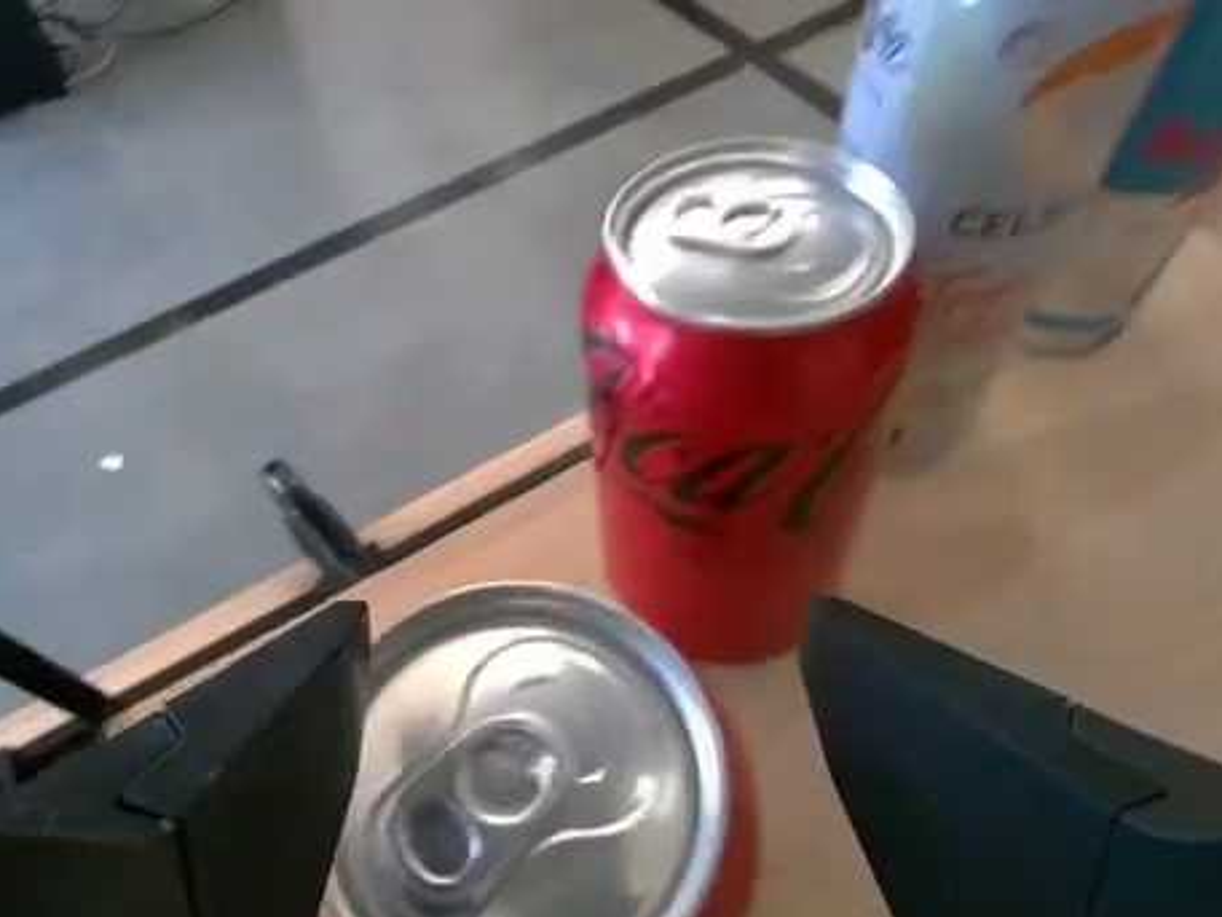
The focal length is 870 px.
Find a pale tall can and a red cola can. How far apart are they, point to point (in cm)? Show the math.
Pale tall can: pixel (1000, 81), depth: about 16.1 cm
Red cola can: pixel (751, 307), depth: about 14.8 cm
Gap in the image plane: about 6.8 cm
Depth gap = 16.1 - 14.8 = 1.3 cm
Total distance = sqrt(gap in the image plane^2 + depth gap^2) = sqrt(6.8^2 + 1.3^2) = 6.9 cm
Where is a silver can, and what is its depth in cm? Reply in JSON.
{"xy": [537, 827], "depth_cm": 10.2}
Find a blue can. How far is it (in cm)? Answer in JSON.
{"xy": [1191, 151], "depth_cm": 21.9}
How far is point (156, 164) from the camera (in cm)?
208.4
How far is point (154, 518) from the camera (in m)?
1.482
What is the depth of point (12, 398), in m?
1.694
